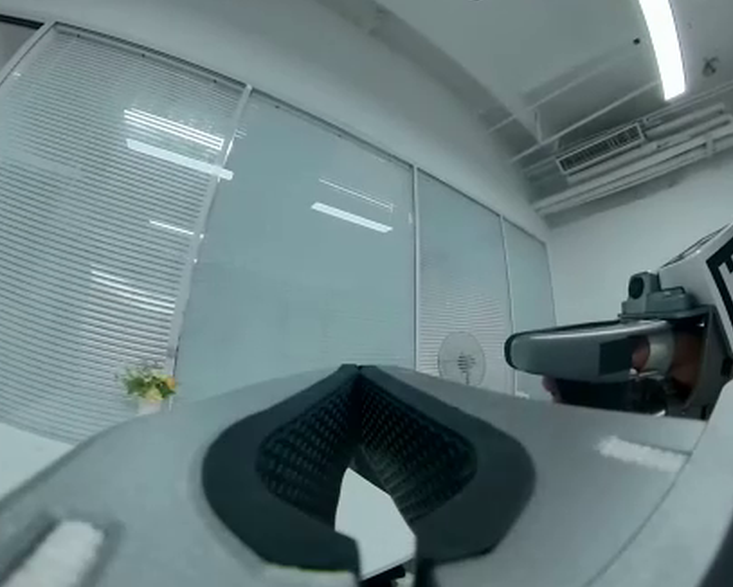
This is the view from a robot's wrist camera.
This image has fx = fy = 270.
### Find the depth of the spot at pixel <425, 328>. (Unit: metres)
Estimated at 1.436 m.

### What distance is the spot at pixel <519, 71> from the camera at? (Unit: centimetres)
Approximately 165.9 cm.

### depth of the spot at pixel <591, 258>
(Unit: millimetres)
Roughly 2437 mm from the viewpoint.

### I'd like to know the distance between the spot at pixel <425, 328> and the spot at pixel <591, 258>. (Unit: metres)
Roughly 2.350 m.

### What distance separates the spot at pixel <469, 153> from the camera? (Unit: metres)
Estimated at 2.039 m.

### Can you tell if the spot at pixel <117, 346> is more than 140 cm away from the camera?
no

